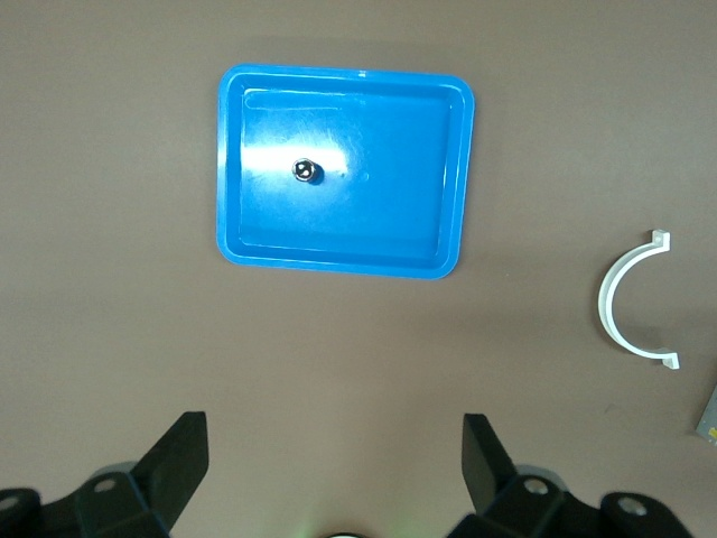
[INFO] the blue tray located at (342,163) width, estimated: 332 millimeters.
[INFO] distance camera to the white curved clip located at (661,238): 576 millimeters.
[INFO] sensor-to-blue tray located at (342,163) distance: 598 millimeters.
